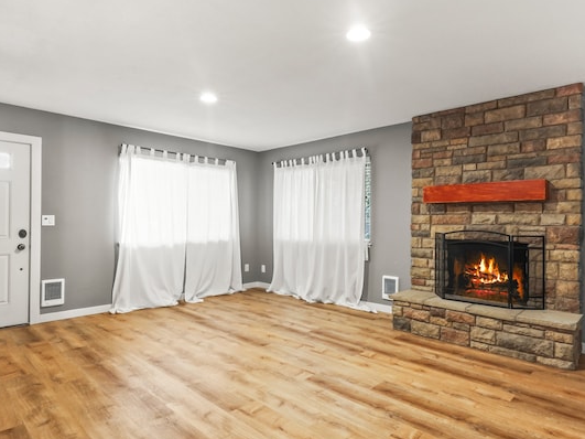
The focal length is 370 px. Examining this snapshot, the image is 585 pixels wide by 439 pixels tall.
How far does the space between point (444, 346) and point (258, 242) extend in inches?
157

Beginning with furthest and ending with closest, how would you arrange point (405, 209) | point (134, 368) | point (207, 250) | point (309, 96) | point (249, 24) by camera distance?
point (207, 250) > point (405, 209) > point (309, 96) > point (134, 368) > point (249, 24)

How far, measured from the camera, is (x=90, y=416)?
7.67 feet

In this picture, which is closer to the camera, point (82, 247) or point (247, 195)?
point (82, 247)

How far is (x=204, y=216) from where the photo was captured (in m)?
5.98

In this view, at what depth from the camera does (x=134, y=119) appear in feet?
15.9

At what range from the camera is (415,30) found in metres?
2.50

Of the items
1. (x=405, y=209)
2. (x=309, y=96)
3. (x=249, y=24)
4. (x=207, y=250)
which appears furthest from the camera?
(x=207, y=250)

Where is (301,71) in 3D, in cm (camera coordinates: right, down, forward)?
(8, -127, 323)

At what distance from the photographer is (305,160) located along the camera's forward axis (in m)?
5.99

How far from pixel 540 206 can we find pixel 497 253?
0.60 metres

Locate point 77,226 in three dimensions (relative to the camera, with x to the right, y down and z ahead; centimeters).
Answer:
(-269, 9, 480)

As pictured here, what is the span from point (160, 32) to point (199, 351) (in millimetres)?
2679

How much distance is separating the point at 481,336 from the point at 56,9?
421cm

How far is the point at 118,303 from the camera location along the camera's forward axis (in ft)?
16.5

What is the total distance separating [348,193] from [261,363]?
2.86m

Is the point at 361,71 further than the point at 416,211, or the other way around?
the point at 416,211

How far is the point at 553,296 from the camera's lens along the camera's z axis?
3.44 m

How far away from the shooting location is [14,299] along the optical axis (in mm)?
4342

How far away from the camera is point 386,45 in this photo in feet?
8.96

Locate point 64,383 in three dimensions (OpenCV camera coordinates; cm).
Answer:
(-169, 122, 283)

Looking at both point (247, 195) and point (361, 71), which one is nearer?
point (361, 71)

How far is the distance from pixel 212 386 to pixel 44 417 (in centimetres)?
102
